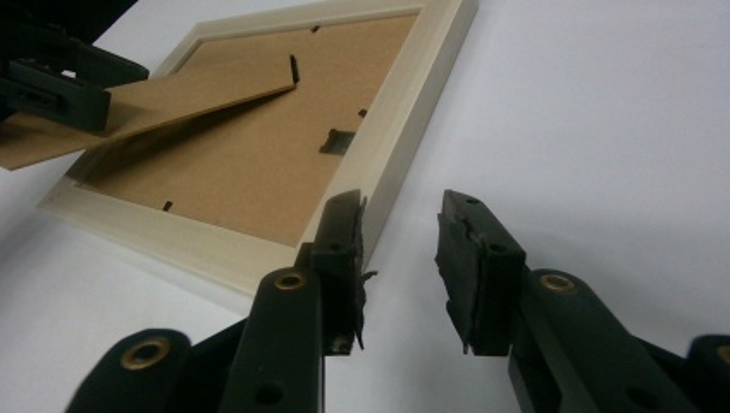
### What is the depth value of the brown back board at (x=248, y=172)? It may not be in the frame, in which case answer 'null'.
I'd say 19.9 centimeters.

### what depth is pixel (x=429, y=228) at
Roughly 15.3 centimeters from the viewpoint.

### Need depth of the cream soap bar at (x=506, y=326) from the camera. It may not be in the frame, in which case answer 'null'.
null

